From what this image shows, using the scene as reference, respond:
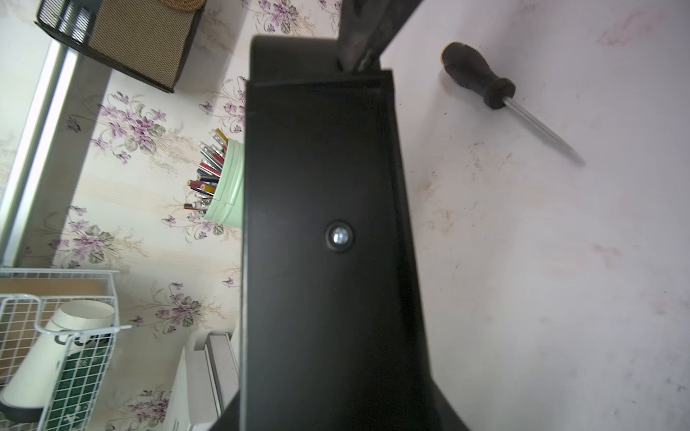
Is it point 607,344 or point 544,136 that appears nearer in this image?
point 607,344

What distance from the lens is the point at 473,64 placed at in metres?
0.207

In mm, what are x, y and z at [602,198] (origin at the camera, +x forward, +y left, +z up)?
(138, -150, 7)

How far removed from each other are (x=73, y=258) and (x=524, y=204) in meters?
0.684

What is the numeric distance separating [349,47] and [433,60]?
261 millimetres

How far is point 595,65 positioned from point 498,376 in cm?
19.9

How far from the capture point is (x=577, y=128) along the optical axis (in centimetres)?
15.6

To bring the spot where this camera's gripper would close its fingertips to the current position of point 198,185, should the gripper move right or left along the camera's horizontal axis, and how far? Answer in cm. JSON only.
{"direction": "left", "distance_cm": 16.7}

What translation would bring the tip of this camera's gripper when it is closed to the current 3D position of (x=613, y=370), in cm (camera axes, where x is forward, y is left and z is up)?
(2.4, -13.5, -2.3)

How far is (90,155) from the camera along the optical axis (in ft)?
1.407

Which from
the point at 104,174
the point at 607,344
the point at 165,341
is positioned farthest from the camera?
the point at 165,341

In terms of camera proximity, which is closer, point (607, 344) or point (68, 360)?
point (607, 344)

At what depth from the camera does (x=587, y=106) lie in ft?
0.507

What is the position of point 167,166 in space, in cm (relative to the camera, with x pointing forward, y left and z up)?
(48.7, 34.9, 8.7)

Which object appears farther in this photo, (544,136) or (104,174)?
(104,174)

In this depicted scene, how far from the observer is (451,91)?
24.5cm

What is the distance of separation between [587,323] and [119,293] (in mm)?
686

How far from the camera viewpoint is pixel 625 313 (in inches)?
4.77

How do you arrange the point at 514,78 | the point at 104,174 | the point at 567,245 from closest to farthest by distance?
the point at 567,245 < the point at 514,78 < the point at 104,174

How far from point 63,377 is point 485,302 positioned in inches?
19.68

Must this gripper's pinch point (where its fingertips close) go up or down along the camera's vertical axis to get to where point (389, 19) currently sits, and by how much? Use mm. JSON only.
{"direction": "up", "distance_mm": 93}

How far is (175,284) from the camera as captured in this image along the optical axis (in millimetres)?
532

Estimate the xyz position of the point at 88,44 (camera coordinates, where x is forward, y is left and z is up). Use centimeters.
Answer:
(33.1, 34.6, 21.6)

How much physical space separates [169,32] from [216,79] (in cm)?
12.2

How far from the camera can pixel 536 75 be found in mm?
184

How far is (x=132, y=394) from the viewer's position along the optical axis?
532 mm

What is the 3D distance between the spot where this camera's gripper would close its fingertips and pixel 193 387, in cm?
48.2
